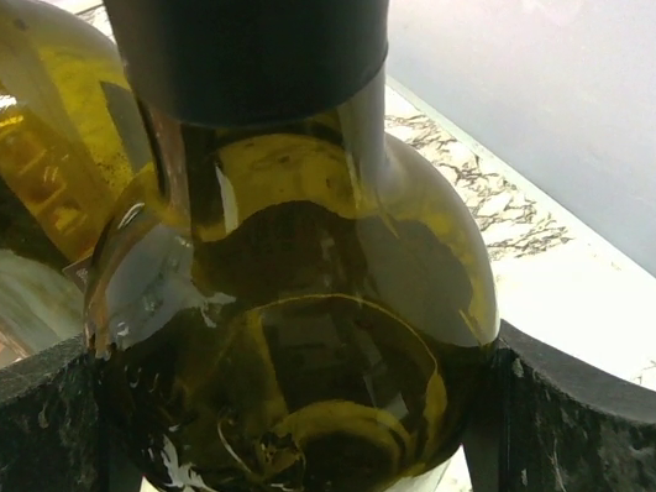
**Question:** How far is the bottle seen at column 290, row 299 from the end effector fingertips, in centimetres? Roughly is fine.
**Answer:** 7 cm.

